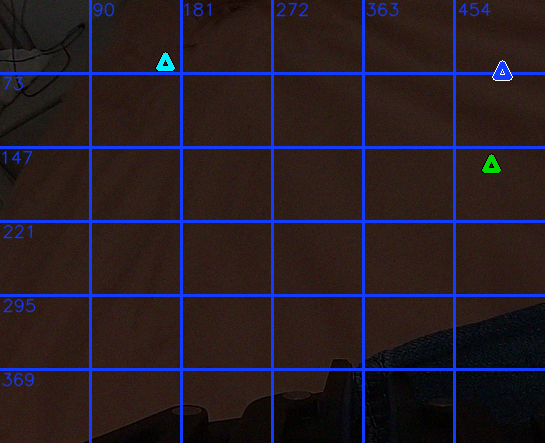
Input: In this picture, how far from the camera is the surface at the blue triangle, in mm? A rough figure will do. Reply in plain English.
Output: The camera sees the surface at the blue triangle at a depth of 305 mm.
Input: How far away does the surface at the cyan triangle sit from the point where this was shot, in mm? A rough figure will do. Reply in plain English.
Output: Looking through the camera, the surface at the cyan triangle is about 597 mm away.
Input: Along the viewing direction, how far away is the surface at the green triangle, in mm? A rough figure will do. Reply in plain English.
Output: The surface at the green triangle has a depth from the camera of 263 mm.
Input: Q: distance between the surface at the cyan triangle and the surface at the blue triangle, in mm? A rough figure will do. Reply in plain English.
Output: The direct distance between the surface at the cyan triangle and the surface at the blue triangle works out to 423 mm.
